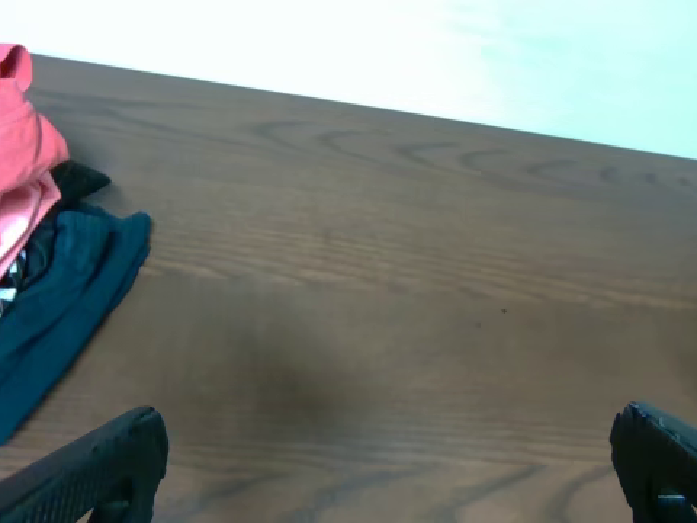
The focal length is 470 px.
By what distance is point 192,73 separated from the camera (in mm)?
684

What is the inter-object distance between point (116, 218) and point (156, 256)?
62 mm

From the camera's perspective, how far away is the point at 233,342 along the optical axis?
1.412ft

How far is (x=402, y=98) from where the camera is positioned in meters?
0.713

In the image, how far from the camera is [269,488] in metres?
0.356

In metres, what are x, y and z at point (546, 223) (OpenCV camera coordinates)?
(0.267, -0.052, 0.612)

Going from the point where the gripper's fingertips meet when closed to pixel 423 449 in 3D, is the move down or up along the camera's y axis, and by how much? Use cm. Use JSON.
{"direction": "down", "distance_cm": 12.4}

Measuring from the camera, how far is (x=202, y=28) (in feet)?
2.094

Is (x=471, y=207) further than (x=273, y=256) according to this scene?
Yes

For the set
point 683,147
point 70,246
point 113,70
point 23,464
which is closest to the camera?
point 23,464

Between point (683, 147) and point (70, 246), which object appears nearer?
point (70, 246)

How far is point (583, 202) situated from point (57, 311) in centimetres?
64.0

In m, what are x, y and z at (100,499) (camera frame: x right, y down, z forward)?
(-0.040, 0.039, 0.080)

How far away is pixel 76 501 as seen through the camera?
0.073 meters

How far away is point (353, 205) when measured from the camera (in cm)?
57.2

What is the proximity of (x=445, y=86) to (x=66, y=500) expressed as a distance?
2.359ft

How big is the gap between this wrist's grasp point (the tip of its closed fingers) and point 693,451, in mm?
53

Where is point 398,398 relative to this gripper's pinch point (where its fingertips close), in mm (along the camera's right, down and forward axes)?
(37, 89, 324)

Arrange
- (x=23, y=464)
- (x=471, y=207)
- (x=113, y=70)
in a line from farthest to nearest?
1. (x=113, y=70)
2. (x=471, y=207)
3. (x=23, y=464)

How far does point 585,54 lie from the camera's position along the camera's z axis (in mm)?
659

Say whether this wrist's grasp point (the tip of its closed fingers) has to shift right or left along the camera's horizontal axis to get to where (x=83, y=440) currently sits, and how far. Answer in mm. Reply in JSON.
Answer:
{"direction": "left", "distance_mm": 50}

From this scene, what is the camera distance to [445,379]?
0.437 metres

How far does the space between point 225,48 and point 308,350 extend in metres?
0.453

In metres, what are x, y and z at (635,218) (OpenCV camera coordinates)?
(0.420, -0.063, 0.653)

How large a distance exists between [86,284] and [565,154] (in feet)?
2.231

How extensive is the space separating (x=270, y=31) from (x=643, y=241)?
0.587 m

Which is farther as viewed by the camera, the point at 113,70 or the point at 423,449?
the point at 113,70
